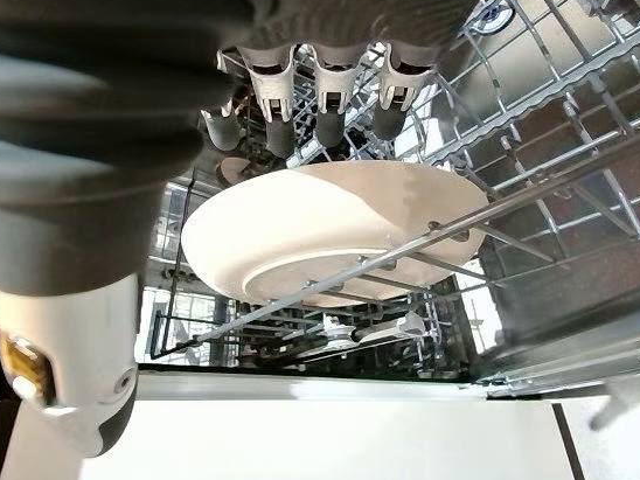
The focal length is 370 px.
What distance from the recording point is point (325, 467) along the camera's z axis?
0.258 meters

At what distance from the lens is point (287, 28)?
0.074 meters

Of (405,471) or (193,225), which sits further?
(405,471)

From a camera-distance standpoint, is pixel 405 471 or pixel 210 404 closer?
pixel 210 404

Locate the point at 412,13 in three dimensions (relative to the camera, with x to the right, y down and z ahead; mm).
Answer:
(18, -46, 78)

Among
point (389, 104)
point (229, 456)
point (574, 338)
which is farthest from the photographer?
point (574, 338)

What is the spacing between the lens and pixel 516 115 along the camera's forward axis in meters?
0.234

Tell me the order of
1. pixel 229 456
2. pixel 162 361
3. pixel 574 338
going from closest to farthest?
pixel 229 456, pixel 162 361, pixel 574 338

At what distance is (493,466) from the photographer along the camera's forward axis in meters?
0.359

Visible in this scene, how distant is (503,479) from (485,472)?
27mm

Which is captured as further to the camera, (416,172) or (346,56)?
(416,172)

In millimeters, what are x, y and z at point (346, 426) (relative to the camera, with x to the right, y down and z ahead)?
(19, 142, 284)

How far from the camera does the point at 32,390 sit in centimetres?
6.2

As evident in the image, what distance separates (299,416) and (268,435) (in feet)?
0.096

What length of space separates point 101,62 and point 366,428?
0.309 m

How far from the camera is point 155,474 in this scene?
0.191 meters

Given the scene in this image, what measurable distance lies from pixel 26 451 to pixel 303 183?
7.11 inches

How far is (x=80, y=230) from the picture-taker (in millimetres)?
50

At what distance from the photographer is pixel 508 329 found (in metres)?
0.424

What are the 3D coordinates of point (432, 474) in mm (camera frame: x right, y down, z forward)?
(91, 193, 313)

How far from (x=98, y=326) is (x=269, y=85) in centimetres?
11.4

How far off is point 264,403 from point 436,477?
16.8cm

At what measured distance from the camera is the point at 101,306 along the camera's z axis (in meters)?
0.059
